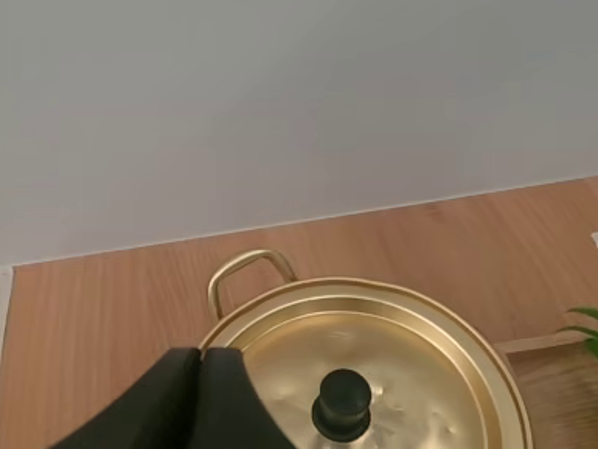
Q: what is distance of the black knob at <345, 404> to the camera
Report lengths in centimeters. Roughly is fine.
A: Roughly 27 centimeters.
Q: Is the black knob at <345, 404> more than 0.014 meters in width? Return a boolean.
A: true
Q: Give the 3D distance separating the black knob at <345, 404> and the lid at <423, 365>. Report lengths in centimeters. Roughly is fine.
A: It's about 6 centimeters.
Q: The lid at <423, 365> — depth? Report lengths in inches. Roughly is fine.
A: It's about 12 inches away.
